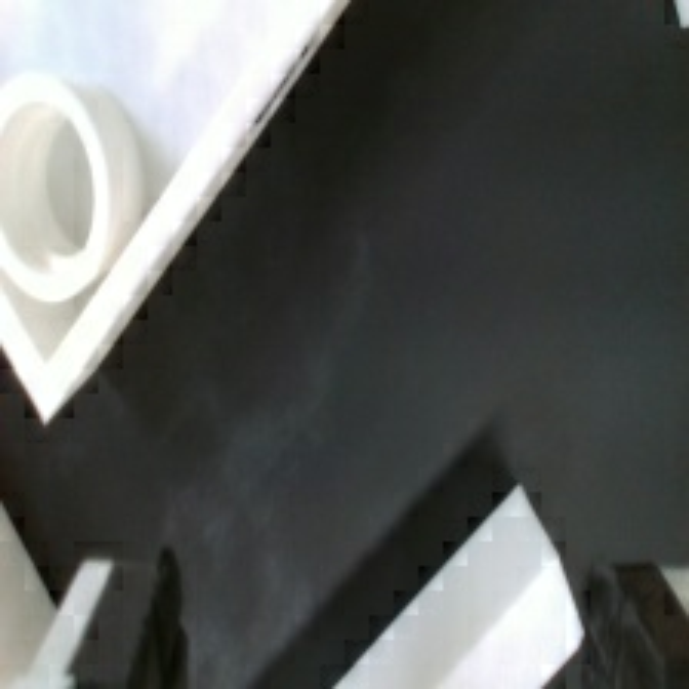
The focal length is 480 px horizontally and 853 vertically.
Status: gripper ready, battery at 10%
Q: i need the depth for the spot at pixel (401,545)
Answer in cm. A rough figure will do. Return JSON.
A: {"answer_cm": 18}
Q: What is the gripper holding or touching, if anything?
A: Nothing that can be seen
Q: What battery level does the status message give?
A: The status message gives a battery level of 10%.
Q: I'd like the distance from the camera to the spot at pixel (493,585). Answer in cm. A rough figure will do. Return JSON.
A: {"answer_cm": 16}
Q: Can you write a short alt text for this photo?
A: A dark surface seen from above, with pale objects around its edges.
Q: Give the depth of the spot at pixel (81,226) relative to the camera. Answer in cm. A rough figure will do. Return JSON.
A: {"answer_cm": 15}
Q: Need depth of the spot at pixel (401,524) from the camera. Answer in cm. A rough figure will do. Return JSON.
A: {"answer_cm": 18}
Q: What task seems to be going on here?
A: Unclear, perhaps moving objects on a surface
